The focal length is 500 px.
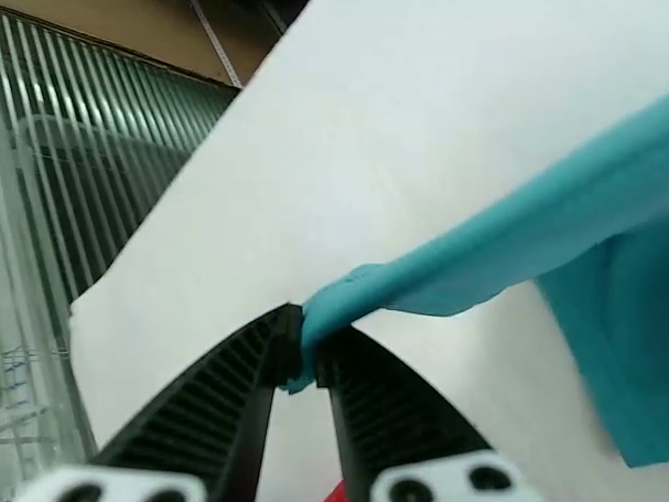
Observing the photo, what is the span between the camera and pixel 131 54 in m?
1.076

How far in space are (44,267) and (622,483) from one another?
692mm

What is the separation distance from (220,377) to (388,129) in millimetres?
245

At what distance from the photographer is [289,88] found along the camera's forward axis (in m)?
0.376

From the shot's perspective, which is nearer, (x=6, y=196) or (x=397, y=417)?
(x=397, y=417)

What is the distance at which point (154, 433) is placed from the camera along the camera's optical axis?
0.286 feet

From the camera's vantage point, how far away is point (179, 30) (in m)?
1.261

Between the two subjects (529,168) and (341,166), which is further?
(341,166)

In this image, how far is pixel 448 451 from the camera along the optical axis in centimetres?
8.3

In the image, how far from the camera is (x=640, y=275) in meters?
0.226

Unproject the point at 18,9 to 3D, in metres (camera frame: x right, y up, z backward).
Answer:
(-0.574, 0.438, -0.897)

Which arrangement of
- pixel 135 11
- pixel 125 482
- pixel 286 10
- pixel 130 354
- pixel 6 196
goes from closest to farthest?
pixel 125 482 → pixel 130 354 → pixel 6 196 → pixel 135 11 → pixel 286 10

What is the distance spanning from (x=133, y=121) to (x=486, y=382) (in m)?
0.907

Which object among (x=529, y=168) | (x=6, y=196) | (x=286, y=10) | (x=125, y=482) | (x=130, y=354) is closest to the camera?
(x=125, y=482)

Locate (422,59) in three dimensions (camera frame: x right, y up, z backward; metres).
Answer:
(0.054, 0.117, -0.306)

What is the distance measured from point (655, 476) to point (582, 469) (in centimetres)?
3.0

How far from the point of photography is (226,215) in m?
0.410

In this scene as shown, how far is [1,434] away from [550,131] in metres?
0.606

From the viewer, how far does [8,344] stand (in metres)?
0.595

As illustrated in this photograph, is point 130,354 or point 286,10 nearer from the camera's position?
point 130,354

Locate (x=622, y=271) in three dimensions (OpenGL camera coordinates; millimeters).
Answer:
(132, -10, -231)

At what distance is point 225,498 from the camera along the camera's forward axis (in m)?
0.078

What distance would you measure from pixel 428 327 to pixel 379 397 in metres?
0.196
